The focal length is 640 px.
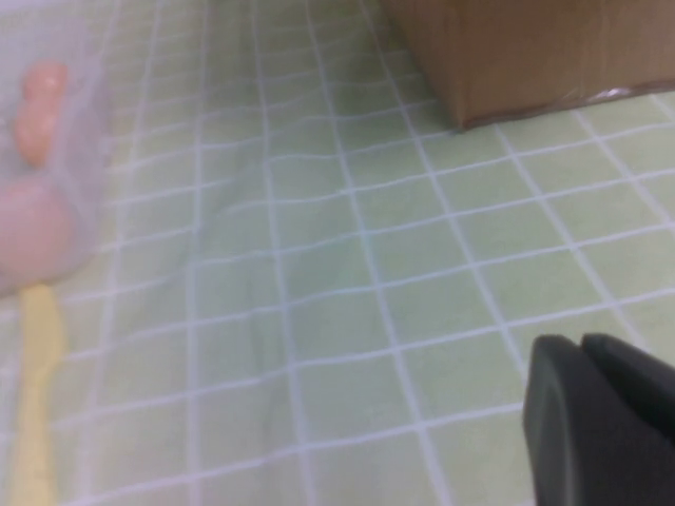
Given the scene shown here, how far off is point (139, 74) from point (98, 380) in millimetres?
317

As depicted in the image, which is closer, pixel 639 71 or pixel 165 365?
pixel 165 365

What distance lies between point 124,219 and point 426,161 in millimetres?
186

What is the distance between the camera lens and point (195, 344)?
307 mm

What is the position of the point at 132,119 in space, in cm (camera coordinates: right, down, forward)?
(-14.7, -10.5, 48.0)

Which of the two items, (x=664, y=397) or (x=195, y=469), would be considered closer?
(x=664, y=397)

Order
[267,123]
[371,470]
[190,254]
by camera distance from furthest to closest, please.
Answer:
[267,123] > [190,254] > [371,470]

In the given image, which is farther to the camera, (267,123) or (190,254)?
(267,123)

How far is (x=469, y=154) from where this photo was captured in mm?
372

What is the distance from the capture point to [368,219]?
34.7 centimetres

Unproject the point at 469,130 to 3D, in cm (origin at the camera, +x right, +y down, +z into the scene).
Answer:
(8.6, -7.9, 38.9)

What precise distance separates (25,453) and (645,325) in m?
0.269

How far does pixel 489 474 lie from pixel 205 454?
11.3cm

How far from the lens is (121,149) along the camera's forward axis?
45.2cm

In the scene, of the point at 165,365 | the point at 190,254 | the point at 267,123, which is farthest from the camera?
the point at 267,123

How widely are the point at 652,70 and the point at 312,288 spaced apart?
235 millimetres

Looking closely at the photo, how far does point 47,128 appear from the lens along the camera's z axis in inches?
16.37

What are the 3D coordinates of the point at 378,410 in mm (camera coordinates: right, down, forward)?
(20, 62, 260)

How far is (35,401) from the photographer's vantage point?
11.86 inches

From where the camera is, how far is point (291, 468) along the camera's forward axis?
250 millimetres

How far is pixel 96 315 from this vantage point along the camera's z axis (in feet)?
1.102

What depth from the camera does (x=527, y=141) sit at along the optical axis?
37.0cm

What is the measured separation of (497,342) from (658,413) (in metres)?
0.186
